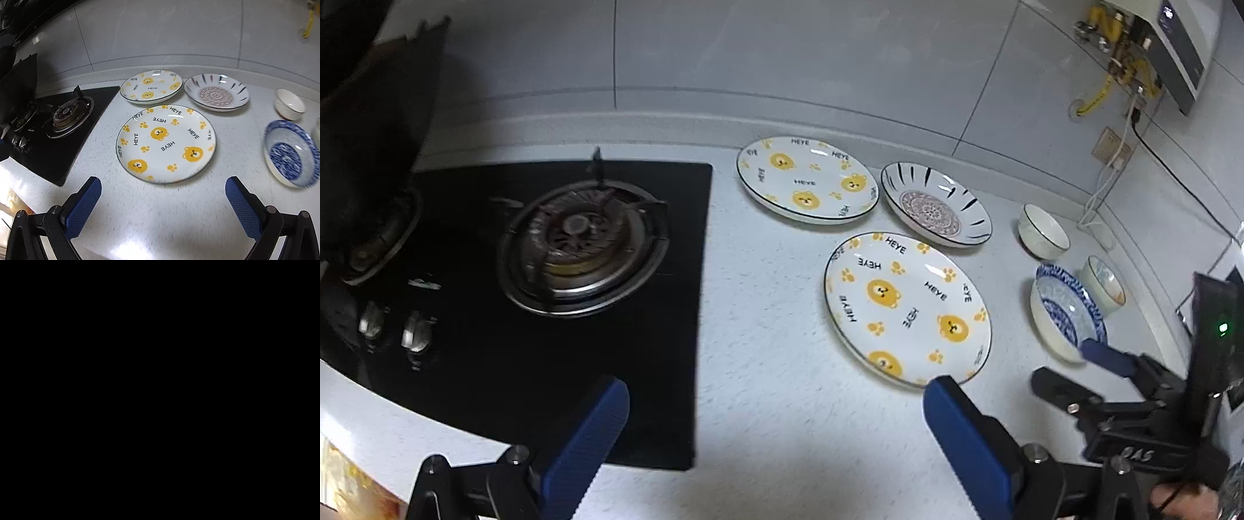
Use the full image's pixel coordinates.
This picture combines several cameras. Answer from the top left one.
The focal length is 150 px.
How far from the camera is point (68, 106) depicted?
0.448 meters

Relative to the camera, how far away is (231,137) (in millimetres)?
306

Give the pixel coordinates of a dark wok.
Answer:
[8,92]

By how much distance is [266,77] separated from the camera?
41.5 centimetres

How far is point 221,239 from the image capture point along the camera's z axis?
169 millimetres

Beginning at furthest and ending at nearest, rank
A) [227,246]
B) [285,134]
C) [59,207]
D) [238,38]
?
[238,38] → [285,134] → [227,246] → [59,207]

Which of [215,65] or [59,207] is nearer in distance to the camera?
[59,207]

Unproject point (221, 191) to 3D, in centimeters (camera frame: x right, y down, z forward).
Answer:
(11.0, 10.8, 22.8)

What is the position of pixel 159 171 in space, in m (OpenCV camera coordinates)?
(-0.001, 0.077, 0.262)

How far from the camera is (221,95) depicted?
410 millimetres

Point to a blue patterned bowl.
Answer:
(291,153)

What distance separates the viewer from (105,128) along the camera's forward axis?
37.7cm

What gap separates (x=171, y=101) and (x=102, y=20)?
1.319 ft

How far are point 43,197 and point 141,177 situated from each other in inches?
10.55

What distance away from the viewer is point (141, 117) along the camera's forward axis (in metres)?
0.349

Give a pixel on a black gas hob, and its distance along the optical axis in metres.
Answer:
(66, 123), 0.395 metres

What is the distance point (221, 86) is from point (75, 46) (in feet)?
2.031

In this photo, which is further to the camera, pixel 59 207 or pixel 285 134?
pixel 285 134

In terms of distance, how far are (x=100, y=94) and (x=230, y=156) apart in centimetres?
46.8

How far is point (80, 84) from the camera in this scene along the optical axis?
61.2cm
